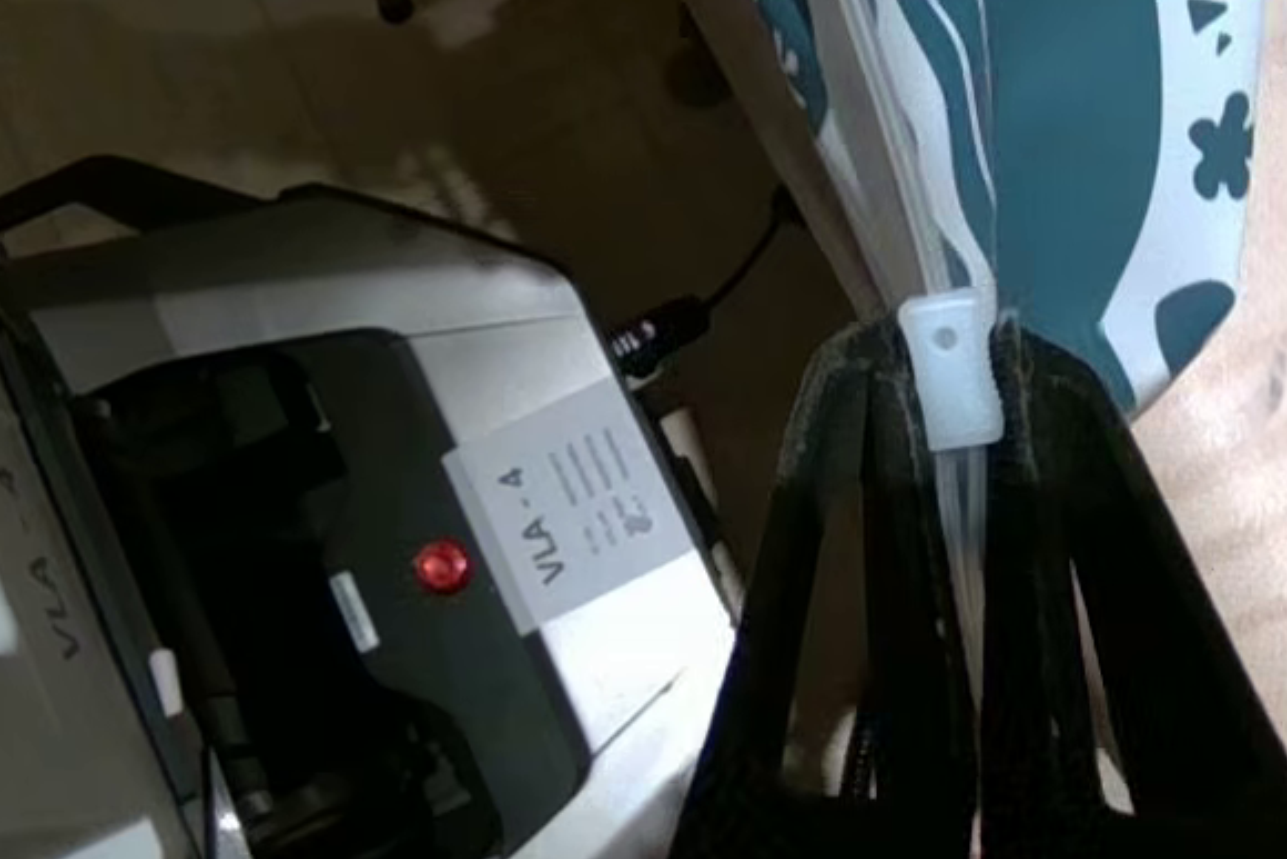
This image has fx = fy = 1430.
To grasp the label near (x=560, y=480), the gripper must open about 0.099 m.
